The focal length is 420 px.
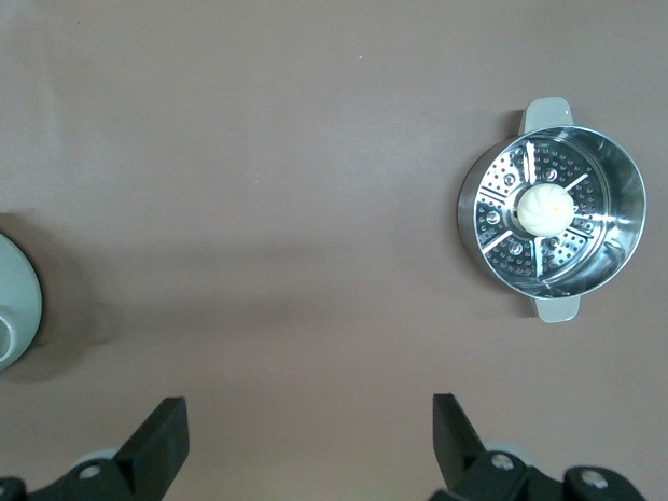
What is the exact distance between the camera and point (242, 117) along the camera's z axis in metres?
0.612

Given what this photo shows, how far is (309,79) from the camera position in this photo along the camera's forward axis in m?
0.604

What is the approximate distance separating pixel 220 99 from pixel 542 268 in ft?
1.806

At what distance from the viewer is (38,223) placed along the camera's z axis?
63.8 centimetres

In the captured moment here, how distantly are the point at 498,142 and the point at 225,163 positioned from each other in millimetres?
405

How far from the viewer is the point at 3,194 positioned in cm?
63.2

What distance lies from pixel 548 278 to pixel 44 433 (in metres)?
0.849

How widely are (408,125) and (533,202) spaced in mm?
212

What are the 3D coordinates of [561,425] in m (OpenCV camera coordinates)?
(0.375, 0.288, 0.676)

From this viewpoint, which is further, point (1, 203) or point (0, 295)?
point (1, 203)

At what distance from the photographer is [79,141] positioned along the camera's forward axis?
0.619 m

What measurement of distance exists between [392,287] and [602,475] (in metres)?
0.553

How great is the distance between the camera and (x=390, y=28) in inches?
23.36

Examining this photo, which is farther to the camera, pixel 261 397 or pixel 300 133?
pixel 261 397

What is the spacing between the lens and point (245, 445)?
2.246ft

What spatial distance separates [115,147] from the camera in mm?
620

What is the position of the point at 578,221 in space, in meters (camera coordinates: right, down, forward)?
(0.371, -0.044, 0.624)

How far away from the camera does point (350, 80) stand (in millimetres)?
604

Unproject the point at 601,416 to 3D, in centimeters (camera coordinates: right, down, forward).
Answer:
(44.0, 27.3, 67.3)

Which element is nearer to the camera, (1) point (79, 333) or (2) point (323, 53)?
(2) point (323, 53)

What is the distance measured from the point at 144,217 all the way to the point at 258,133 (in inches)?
8.45
